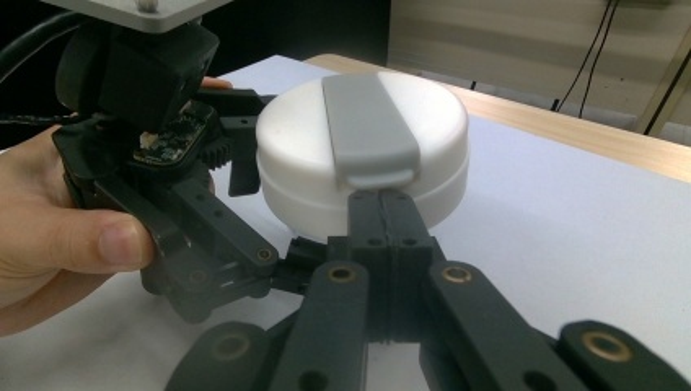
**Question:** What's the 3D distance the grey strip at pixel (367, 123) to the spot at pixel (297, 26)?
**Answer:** 92.6 centimetres

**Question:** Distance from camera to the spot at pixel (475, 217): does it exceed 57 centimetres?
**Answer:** No

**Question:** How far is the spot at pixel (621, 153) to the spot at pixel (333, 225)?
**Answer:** 35.4 centimetres

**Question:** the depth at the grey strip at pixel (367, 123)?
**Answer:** 10.1 centimetres

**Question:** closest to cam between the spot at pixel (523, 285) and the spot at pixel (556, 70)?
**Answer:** The spot at pixel (523, 285)

